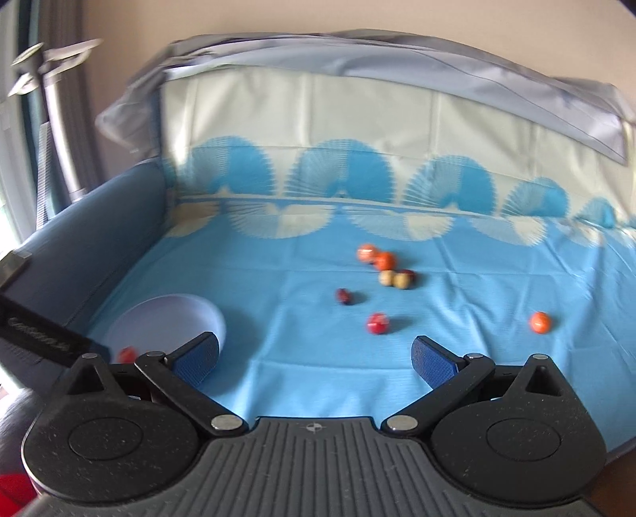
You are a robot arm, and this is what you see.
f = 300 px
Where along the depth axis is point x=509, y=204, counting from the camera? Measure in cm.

70.4 cm

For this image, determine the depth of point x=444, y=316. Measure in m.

0.441 m

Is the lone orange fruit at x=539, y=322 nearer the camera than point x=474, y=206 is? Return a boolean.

True

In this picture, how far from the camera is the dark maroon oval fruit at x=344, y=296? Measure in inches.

18.7 in

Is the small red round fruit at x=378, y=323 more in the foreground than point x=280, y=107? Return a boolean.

True

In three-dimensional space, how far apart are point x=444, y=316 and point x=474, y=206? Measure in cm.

43.7 cm

